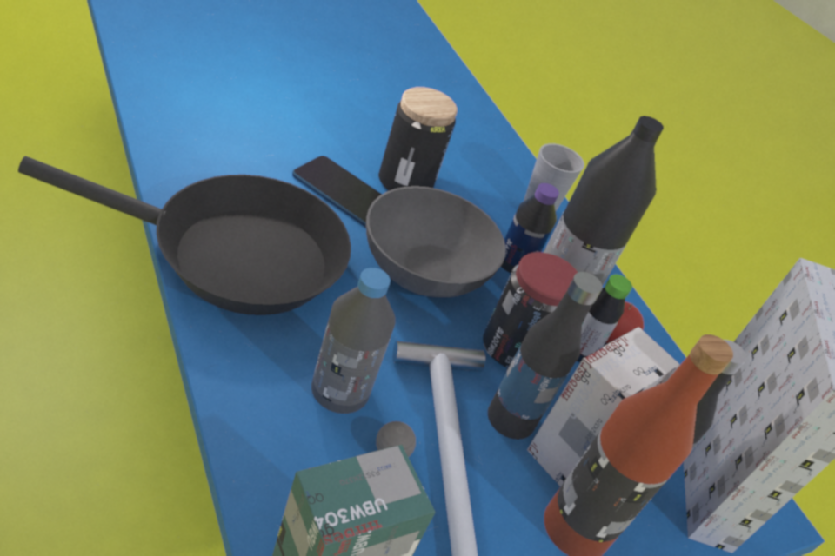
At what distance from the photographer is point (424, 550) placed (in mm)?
802

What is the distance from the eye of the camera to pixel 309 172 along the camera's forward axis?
118.0 centimetres

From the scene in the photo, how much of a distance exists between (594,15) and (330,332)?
3.075 m

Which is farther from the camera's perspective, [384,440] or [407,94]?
[407,94]

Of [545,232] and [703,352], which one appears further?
[545,232]

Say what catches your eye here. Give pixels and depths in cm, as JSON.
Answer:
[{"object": "jar", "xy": [525, 302], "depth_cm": 93.4}]

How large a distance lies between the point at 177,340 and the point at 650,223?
1.838m

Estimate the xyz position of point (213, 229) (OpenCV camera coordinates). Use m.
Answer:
(-0.266, -0.063, 1.047)

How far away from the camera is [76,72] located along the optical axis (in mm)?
2243

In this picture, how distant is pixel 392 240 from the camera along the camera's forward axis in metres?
1.114

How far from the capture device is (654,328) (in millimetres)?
1141

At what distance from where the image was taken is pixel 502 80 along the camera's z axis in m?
2.864

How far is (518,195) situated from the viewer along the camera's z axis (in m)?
1.293

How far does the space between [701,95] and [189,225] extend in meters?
2.688

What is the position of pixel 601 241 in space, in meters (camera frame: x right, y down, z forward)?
(0.222, -0.045, 0.970)

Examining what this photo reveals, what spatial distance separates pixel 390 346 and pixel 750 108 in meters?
2.756

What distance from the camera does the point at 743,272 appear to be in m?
2.388

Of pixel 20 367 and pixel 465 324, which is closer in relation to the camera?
pixel 465 324
